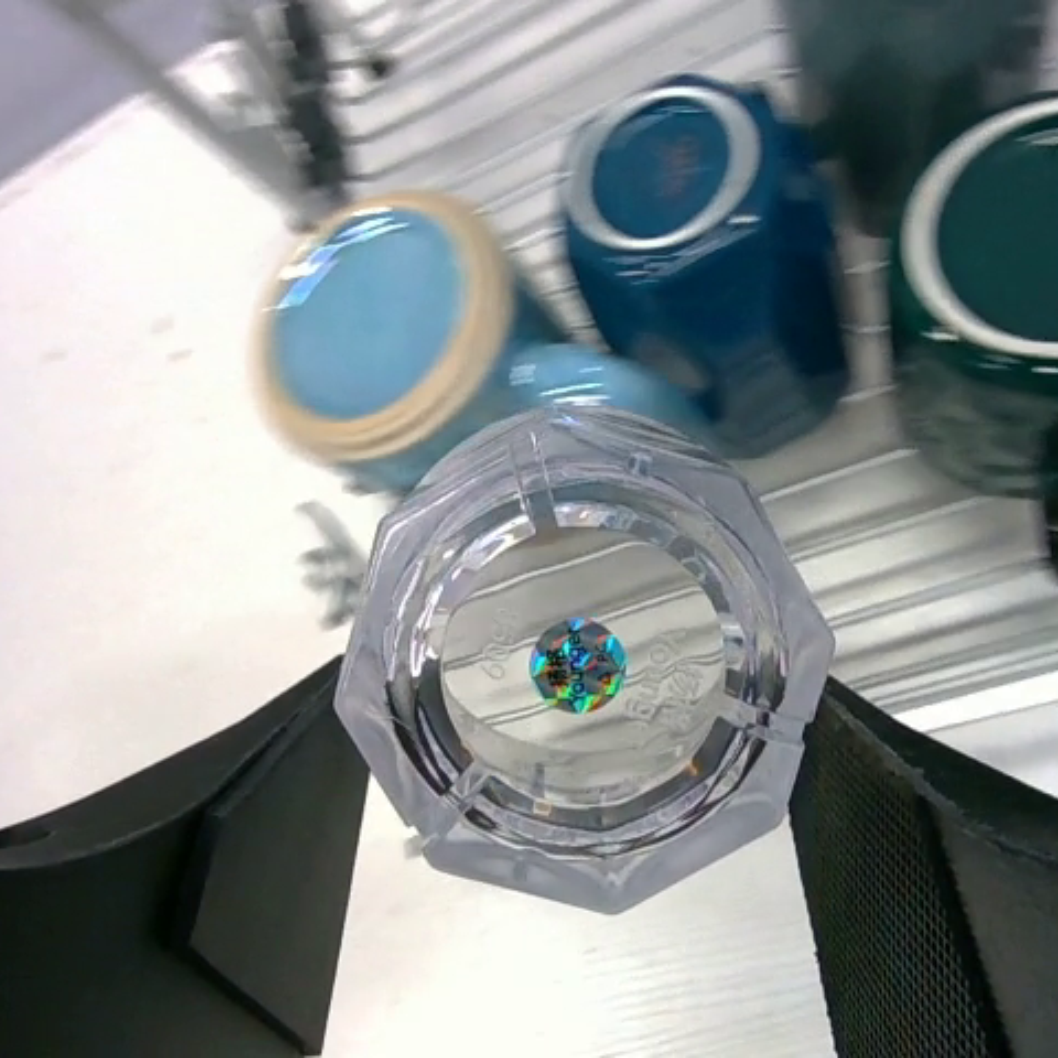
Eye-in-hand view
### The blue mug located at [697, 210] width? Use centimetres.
about 6.7 centimetres

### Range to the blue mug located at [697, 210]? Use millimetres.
about 210 millimetres

